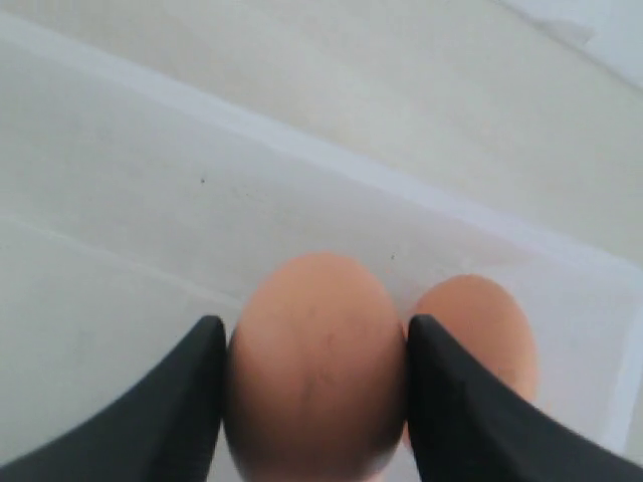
Question: Next, the distance between pixel x=162, y=81 and the brown egg at x=313, y=367. Answer in centimetres. Digits only.
Answer: 13

Question: distance camera the brown egg at x=313, y=367
Answer in centimetres. Digits only.
Answer: 9

Question: Estimate the camera's range to pixel x=143, y=26. Answer in centimetres. Digits only.
Answer: 18

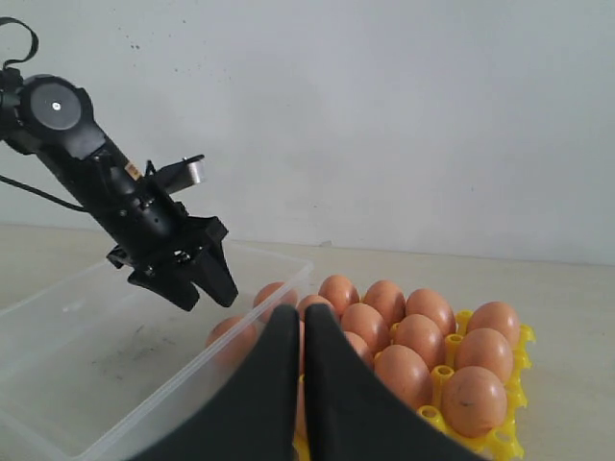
Question: Next, the distance between pixel x=222, y=50 and pixel x=114, y=157. Answer in centimetres. Digits only.
Answer: 33

Question: distance camera pixel x=108, y=123
Answer in centimetres. Digits only.
Answer: 76

Question: Estimate the camera's range to pixel x=222, y=50. Answer in centimetres. Digits only.
Answer: 66

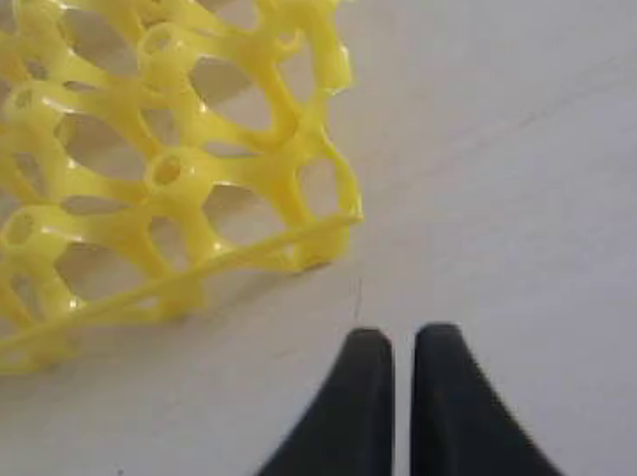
Question: Next, the distance between pixel x=574, y=249 and pixel x=53, y=415. Answer in centimetres. Digits only.
Answer: 17

Question: distance camera pixel x=276, y=94
Answer in centimetres. Digits only.
Answer: 29

Question: Estimate the camera's range to pixel x=127, y=362. Answer in centimetres. Digits only.
Answer: 28

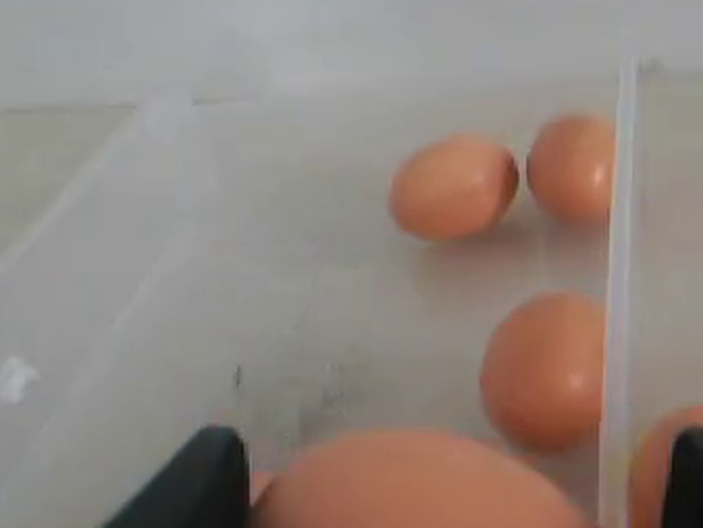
Question: Next, the distance between pixel x=317, y=34 and pixel x=485, y=289. Answer in centimetres. Digits only.
Answer: 25

Question: distance camera pixel x=252, y=90
Answer in centimetres. Digits only.
Answer: 66

Question: Estimate the camera's range to pixel x=600, y=235. Answer in centimetres. Digits only.
Answer: 43

